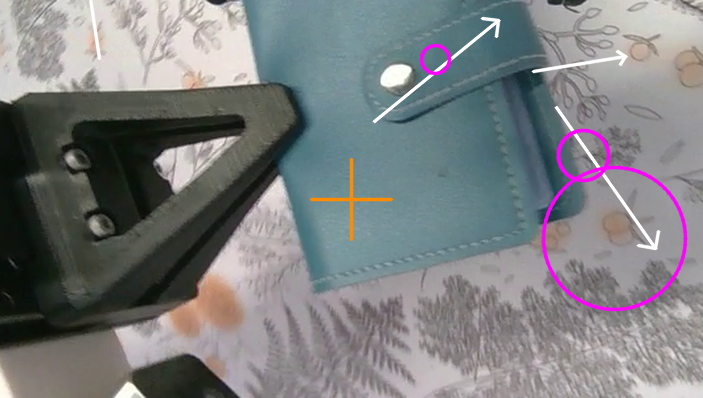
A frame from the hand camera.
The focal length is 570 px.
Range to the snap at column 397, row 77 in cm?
15.4 centimeters
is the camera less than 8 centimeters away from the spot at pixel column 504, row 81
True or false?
false
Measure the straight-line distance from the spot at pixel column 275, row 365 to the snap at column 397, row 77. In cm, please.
26.8 centimeters
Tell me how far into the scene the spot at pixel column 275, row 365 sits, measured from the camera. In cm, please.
37.5 centimeters
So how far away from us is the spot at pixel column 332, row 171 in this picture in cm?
16.6 centimeters
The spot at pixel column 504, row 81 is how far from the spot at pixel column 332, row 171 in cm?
5.4 centimeters
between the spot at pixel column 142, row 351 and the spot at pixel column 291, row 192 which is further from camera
the spot at pixel column 142, row 351
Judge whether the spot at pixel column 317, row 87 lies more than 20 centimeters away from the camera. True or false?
false
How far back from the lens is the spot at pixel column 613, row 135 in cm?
21.5 centimeters
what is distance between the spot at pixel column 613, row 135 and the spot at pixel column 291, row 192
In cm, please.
12.9 centimeters
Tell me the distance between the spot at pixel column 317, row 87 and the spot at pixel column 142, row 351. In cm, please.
34.9 centimeters
